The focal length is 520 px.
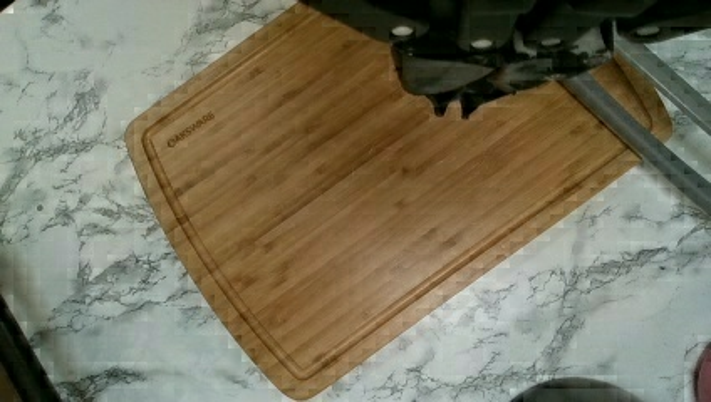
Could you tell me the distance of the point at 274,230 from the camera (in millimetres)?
450

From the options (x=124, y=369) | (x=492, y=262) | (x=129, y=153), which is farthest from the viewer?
(x=129, y=153)

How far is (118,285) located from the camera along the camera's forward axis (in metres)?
0.473

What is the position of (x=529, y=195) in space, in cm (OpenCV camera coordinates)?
(14.0, -0.1, 43.6)

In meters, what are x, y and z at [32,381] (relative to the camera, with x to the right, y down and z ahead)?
(-0.270, 0.152, 0.422)

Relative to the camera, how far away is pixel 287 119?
1.528 ft

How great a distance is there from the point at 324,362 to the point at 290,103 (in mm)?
229

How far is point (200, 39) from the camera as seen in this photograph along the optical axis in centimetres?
51.1

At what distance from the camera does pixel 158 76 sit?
0.508 metres

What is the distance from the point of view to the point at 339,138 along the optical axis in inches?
17.98

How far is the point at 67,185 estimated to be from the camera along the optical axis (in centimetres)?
49.6

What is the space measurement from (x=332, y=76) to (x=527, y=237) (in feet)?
0.722

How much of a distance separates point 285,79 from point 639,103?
0.307 metres

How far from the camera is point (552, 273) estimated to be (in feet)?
1.454

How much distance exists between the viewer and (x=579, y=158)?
0.436 metres

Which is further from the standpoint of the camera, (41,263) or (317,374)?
(41,263)

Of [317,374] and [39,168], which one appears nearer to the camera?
[317,374]

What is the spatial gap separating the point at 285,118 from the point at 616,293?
1.058 feet

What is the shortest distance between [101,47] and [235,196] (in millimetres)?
220

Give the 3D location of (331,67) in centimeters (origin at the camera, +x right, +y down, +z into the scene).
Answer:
(-2.9, -11.6, 46.8)

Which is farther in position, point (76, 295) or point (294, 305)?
point (76, 295)

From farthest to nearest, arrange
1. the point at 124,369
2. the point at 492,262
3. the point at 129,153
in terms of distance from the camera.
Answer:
the point at 129,153
the point at 124,369
the point at 492,262

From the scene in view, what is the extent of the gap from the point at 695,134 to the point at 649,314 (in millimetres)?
160
